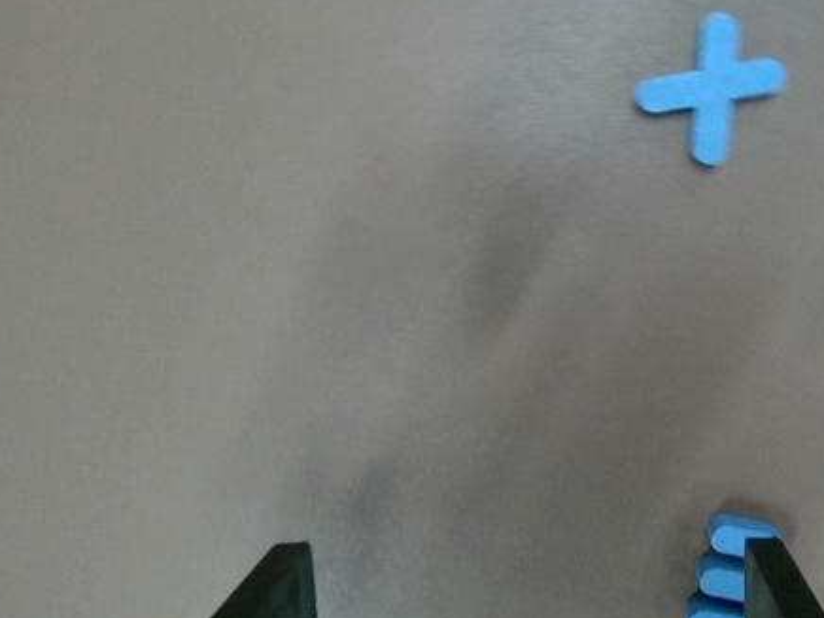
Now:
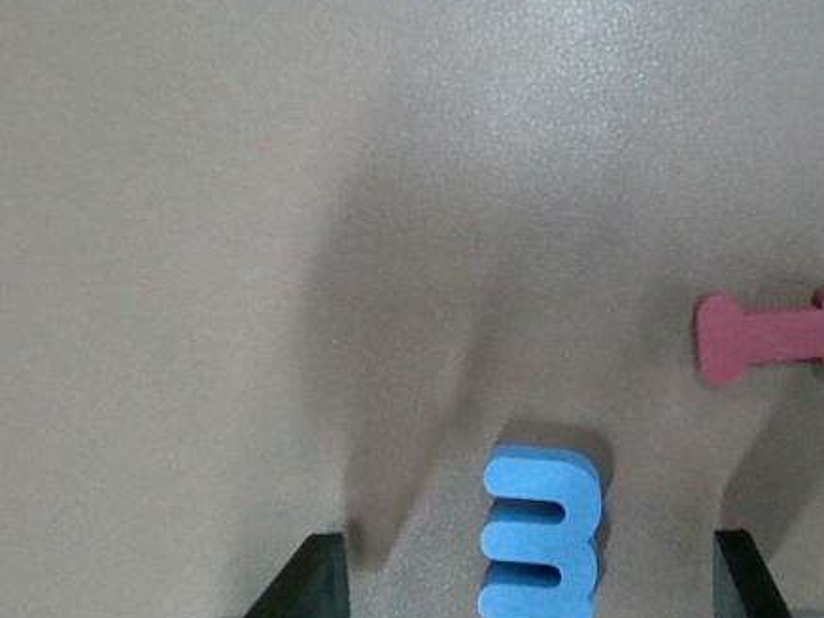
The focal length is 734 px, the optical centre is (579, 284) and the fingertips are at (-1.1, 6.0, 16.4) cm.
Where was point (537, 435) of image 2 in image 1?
[746, 511]
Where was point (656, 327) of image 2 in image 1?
out of view
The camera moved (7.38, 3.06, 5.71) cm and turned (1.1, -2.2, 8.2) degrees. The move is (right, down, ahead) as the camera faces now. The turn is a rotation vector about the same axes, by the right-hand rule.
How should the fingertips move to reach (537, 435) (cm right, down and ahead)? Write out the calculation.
In image 1: (746, 511)
Lens distortion: small
Corrected for the turn = (746, 511) rotated by (-1.1, 2.2, -8.2) degrees = (809, 500)
Shift in x = 809 − 537 = 272 px
Pixels from centre = 809 − 579 = 230 px
Depth = (focal length × move right − pixels from centre × move ahead) / shift = (734 × 7.38 − 230 × 5.71) / 272 = (5416.92 − 1313.3) / 272 = 4103.62 / 272 = 15.1 cm
Right of the camera = (x − centre x) × depth / focal length = (537 − 579) × 15.1 / 734 = -0.9 cm
Down from the camera = (y − centre y) × depth / focal length = (435 − 284) × 15.1 / 734 = 3.1 cm
Offset = (right, down, depth) − fingertips = (-0.9, 3.1, 15.1) − (-1.1, 6.0, 16.4) = (0.2, -2.9, -1.3) cm
Would closing now pinch that exact spot? no
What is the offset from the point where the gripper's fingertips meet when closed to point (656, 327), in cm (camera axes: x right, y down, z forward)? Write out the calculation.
In image 1: out of view, so can't triangulate
Depth ≈ 14.6 cm
Right of the camera = (x − centre x) × depth / focal length = (656 − 579) × 14.6 / 734 = 1.5 cm
Down from the camera = (y − centre y) × depth / focal length = (327 − 284) × 14.6 / 734 = 0.9 cm
Offset = (right, down, depth) − fingertips = (1.5, 0.9, 14.6) − (-1.1, 6.0, 16.4) = (2.6, -5.1, -1.8) cm
Would closing now pinch that exact spot? no
